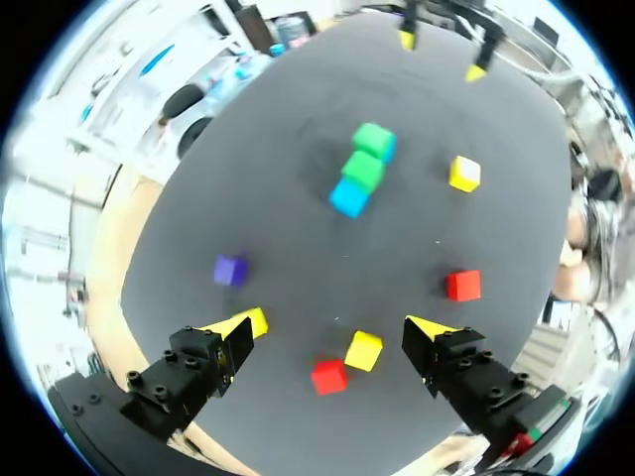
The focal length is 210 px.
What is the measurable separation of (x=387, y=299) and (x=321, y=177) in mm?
174

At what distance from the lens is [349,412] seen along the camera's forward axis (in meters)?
0.207

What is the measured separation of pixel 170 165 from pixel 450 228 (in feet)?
5.322

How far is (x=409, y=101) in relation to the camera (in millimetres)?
262

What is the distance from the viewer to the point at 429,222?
9.05 inches

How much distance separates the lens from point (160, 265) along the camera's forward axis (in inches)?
11.79

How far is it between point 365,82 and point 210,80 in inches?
49.58

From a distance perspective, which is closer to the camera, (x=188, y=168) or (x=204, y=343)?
(x=204, y=343)

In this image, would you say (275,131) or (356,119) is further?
(275,131)

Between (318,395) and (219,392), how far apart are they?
0.211 meters

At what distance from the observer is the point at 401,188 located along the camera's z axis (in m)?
0.243

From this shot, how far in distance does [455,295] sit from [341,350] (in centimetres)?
14.5

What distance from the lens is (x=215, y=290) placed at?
268mm

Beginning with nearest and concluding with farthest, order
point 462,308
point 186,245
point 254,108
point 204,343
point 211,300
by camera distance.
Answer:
point 204,343 → point 462,308 → point 211,300 → point 186,245 → point 254,108

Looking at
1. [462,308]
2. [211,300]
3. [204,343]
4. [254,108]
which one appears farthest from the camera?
[254,108]

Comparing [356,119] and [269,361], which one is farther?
[356,119]

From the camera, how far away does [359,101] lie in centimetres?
27.6

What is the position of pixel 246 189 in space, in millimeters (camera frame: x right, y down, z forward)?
(-118, -77, 283)

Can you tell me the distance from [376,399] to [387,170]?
0.296 m

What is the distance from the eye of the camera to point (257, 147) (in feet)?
0.964

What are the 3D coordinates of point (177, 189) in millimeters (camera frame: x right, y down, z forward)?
(-289, -101, 318)

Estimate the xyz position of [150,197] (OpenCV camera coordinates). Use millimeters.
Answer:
(-1638, -415, 1388)

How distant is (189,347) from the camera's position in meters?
0.061
